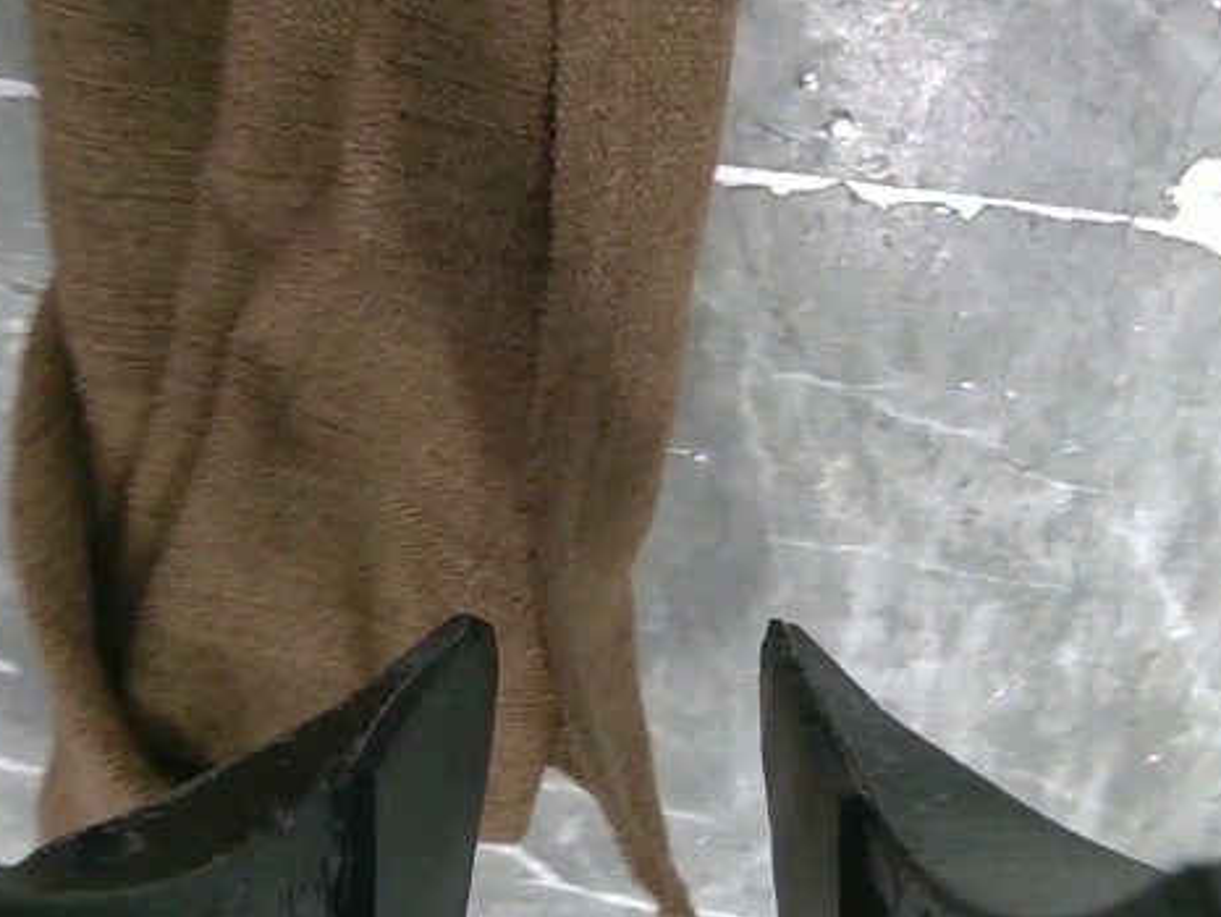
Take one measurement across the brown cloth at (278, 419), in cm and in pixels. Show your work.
Real size ≈ 9.4 cm
Opposite edges: (17, 418), (669, 421)
Size in the image = √((669 - 17)² + (421 - 418)²) = 652 px
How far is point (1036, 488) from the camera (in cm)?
21.3
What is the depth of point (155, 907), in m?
0.06
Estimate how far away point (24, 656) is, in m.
0.20
